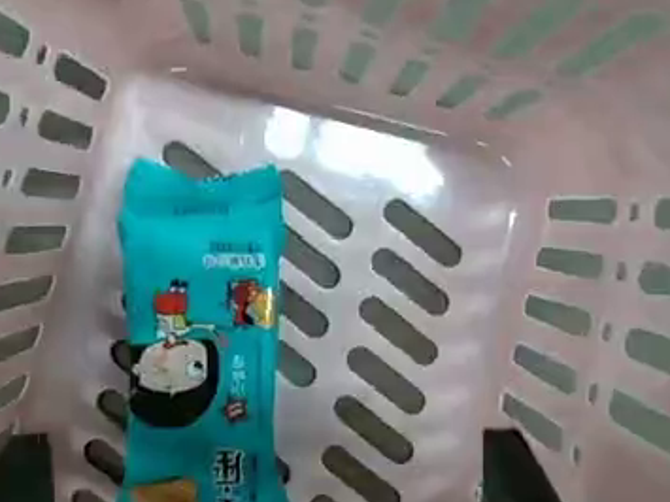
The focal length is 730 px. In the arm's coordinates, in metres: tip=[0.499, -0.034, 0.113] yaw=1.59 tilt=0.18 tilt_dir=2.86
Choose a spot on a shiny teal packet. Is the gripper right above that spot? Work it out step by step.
Shiny teal packet: pixel (204, 348)
Going straight down, the gripper lands at: (275, 367)
Gap right in the image ≈ -0.022 m
Gap up in the image ≈ 0.006 m
Image right, in the arm's axes = (cos(yaw), sin(yaw)) = (cos(1.59), sin(1.59)) = (-0.019, 1.000)
Image up, in the arm's axes = (-sin(yaw), cos(yaw)) = (-1.000, -0.019)
Move = gap right × image right + gap up × image up = -0.022 × (-0.019, 1.000) + 0.006 × (-1.000, -0.019) = (-0.006, -0.022) m
Target = tip + move = (0.499, -0.034) + (-0.006, -0.022) = (0.493, -0.056) m
Distance to move = √((-0.006)² + (-0.022)²) = 0.023 m
Lined up (within 0.02 m)? 0.023 ≥ 0.02, so no
